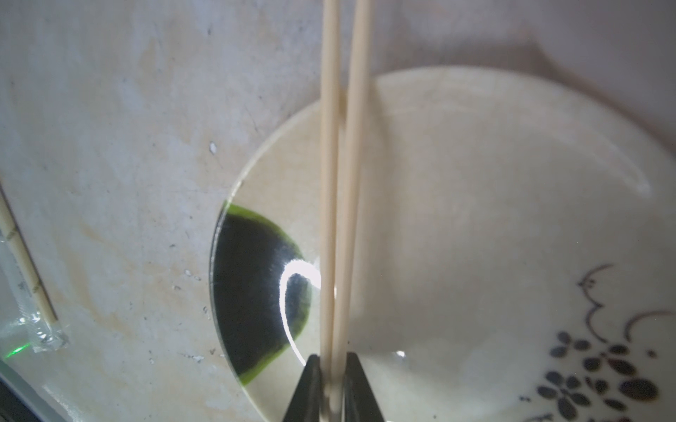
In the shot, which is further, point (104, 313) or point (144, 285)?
point (104, 313)

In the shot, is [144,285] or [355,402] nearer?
[355,402]

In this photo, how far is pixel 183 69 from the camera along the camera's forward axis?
9.9 centimetres

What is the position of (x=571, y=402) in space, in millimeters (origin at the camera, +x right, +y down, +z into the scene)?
(81, 56, 80)

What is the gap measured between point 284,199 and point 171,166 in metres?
0.064

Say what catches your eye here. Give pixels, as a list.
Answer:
- bare disposable chopsticks (329,183)

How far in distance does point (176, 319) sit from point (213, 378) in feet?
0.133

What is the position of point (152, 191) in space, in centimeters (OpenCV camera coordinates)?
(-9.3, -1.6, 12.1)

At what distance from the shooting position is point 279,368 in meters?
0.110

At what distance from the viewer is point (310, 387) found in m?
0.073

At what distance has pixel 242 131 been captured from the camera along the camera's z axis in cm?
9.7

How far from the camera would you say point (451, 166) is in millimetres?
73

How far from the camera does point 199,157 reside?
4.22 inches

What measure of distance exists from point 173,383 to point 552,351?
0.675 feet

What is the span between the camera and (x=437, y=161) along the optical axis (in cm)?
7.4

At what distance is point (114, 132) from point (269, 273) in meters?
0.104

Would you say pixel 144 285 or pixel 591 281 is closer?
pixel 591 281

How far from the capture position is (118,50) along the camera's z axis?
0.106m
